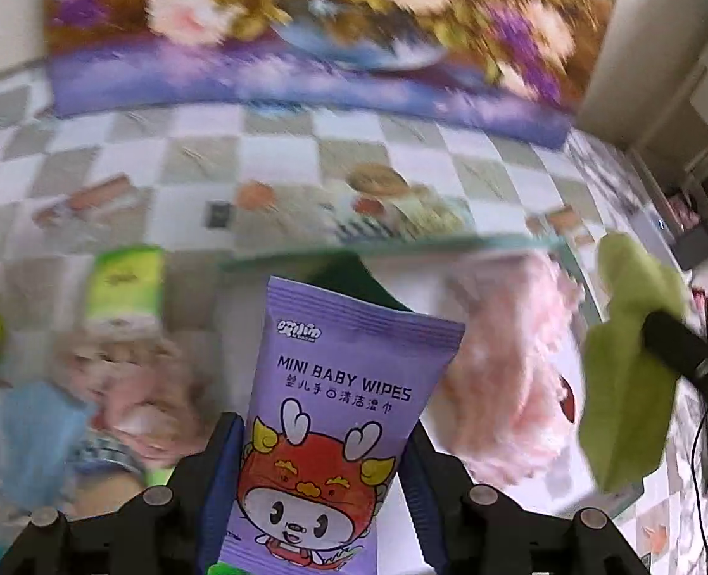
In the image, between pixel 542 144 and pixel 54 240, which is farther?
pixel 542 144

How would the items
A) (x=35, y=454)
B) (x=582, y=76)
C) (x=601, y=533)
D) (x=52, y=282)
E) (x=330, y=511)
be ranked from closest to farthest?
(x=601, y=533) → (x=330, y=511) → (x=35, y=454) → (x=52, y=282) → (x=582, y=76)

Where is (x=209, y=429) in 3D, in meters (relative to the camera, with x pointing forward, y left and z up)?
(0.205, 0.084, -0.083)

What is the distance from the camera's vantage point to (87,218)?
0.250 m

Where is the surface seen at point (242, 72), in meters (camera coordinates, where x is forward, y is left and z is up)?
(0.319, 0.100, 0.208)

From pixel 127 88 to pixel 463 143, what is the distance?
34.6cm

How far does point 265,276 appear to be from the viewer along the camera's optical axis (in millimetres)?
245

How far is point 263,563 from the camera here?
9.4 cm

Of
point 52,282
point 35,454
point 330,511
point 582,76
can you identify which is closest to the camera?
point 330,511

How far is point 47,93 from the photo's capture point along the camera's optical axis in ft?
0.981

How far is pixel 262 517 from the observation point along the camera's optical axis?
95mm

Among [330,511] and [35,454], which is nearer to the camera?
[330,511]

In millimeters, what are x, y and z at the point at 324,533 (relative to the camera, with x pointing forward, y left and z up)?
(93, 7, -69)

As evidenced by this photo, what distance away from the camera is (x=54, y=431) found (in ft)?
0.535

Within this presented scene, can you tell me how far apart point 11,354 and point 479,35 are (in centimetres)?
49.4

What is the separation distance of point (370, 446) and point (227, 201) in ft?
0.786

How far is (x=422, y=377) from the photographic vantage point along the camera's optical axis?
96 millimetres

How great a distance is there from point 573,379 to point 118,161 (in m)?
0.427

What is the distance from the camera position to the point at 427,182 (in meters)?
0.339

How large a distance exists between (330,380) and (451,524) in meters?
0.047

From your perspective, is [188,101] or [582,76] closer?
[188,101]

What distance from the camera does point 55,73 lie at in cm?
25.7

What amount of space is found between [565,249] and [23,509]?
0.458 metres
